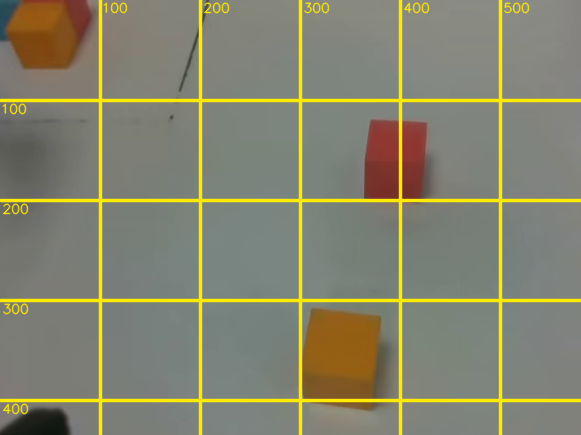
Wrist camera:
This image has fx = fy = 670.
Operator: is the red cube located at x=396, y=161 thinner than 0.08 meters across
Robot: Yes
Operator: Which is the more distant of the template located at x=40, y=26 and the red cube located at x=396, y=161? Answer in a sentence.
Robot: Of the two, the template located at x=40, y=26 and the red cube located at x=396, y=161, the farther is the template.
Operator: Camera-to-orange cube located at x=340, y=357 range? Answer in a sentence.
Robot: The distance from the camera to the orange cube located at x=340, y=357 is 0.356 meters.
